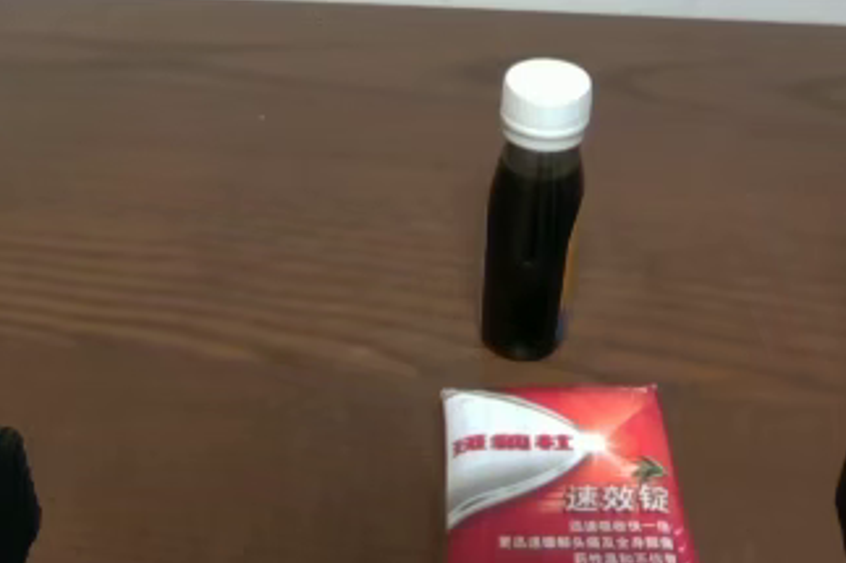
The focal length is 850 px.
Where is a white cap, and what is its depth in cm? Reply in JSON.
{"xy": [548, 85], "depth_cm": 28.1}
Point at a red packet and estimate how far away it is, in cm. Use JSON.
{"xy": [572, 551], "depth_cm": 22.4}
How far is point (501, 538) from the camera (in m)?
0.23
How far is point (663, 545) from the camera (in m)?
0.22
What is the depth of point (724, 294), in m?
0.36
